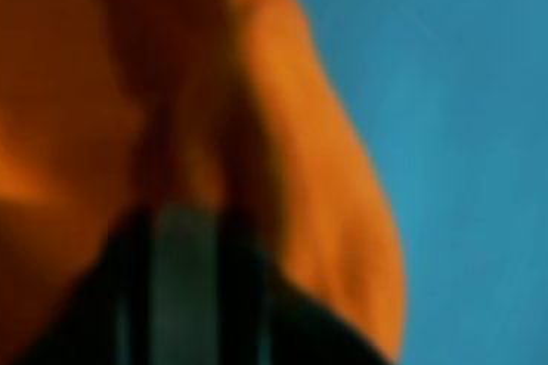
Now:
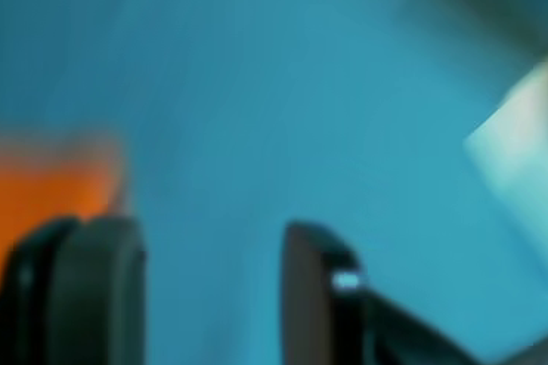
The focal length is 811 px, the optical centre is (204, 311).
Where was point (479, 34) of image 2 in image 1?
out of view
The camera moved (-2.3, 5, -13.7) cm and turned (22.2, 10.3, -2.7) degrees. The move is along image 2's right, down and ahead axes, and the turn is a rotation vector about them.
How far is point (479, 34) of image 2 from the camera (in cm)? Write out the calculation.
Same point in image 1: out of view, so can't triangulate
Depth ≈ 40.5 cm
